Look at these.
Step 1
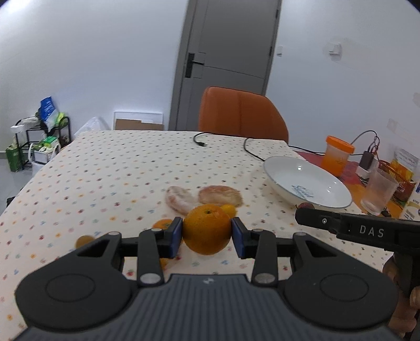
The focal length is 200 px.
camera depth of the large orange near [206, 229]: 13.0 centimeters.
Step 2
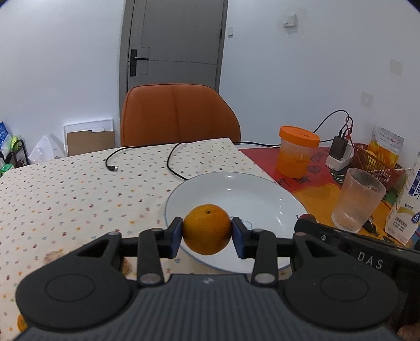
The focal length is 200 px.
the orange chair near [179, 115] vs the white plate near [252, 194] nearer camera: The white plate.
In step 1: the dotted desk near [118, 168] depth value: 35.2 centimeters.
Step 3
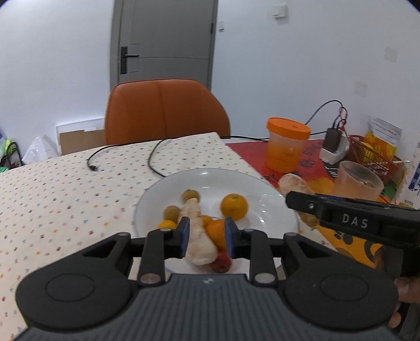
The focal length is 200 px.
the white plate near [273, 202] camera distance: 27.6 centimeters.
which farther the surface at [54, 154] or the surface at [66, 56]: The surface at [54, 154].
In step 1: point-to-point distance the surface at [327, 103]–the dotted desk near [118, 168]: 123.3 centimeters.
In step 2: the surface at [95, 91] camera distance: 129.9 centimeters.
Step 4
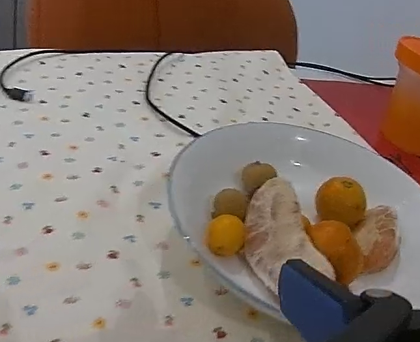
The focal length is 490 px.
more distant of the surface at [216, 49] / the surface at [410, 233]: The surface at [216, 49].
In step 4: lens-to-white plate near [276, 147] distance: 38.5 centimeters.
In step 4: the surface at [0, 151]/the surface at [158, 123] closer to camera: The surface at [0, 151].
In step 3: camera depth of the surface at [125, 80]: 134.2 centimeters.
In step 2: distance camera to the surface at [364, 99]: 54.7 centimeters.
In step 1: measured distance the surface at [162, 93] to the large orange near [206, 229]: 171.1 centimeters.
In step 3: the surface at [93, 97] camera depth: 131.2 centimeters.
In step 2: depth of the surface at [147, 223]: 27.0 centimeters.
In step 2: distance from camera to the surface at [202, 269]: 21.5 centimeters.
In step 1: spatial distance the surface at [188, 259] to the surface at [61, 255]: 15.1 centimeters.
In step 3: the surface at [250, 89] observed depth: 117.8 centimeters.
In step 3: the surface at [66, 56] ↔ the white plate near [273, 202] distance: 173.9 centimeters.
